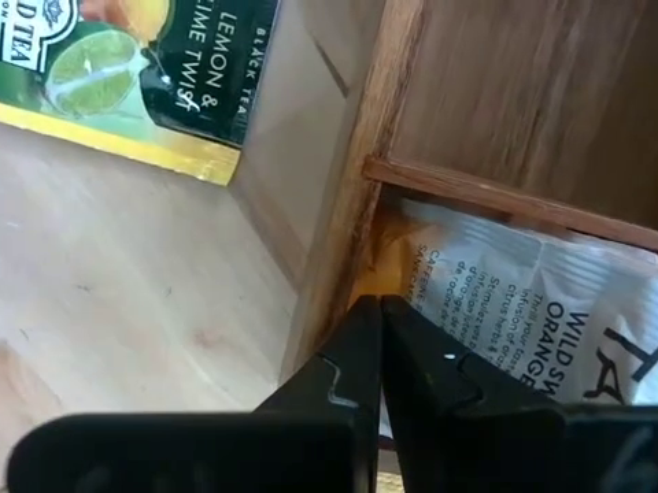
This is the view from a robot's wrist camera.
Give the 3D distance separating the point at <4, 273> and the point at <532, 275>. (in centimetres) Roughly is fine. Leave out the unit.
15

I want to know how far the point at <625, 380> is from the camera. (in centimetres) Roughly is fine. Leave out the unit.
7

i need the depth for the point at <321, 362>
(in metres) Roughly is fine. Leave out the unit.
0.07

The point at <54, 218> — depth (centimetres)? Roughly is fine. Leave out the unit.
14

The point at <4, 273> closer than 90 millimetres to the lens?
Nope

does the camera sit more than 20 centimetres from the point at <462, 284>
Nope

